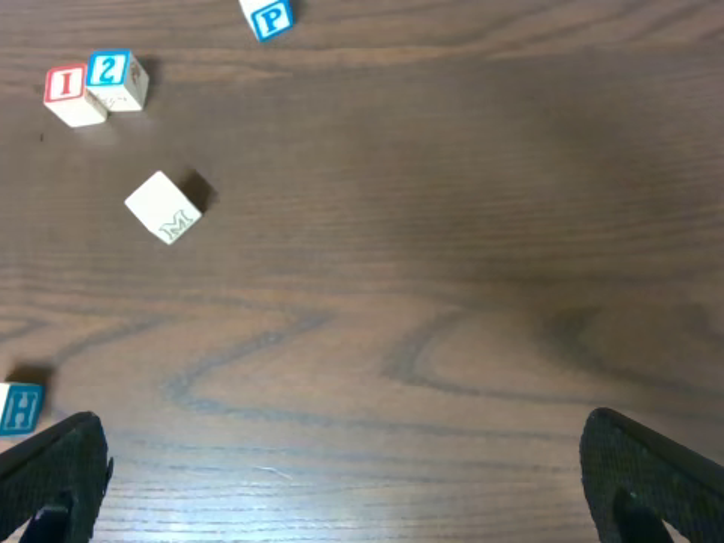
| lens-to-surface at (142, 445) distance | 29.1 cm |
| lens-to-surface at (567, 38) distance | 35.0 cm |
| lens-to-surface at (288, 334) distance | 30.5 cm |
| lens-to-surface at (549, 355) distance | 29.1 cm |
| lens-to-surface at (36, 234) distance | 33.6 cm |
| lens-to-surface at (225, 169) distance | 33.9 cm |
